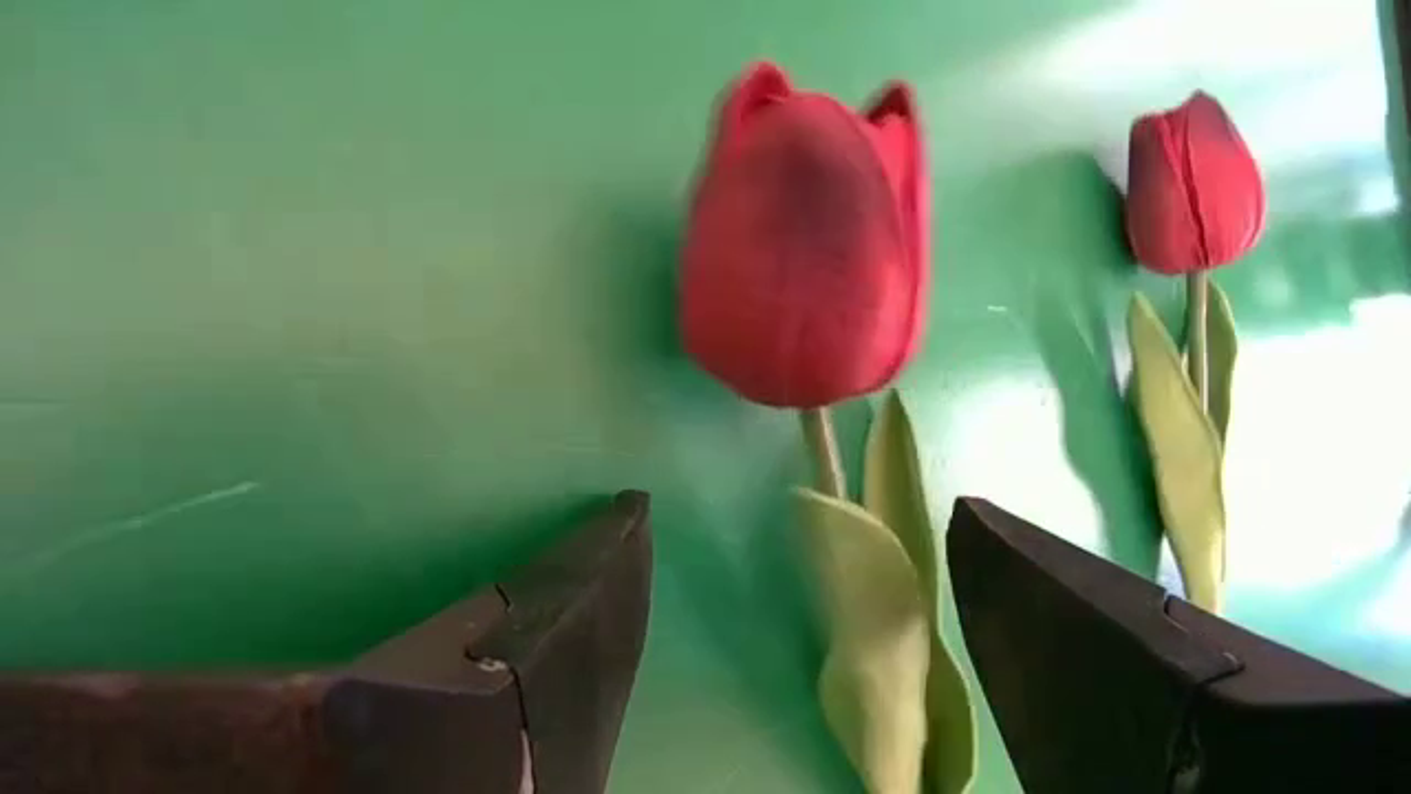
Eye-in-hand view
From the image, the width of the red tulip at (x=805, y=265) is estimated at 3.3 cm.
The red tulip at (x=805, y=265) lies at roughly 9.3 cm from the camera.
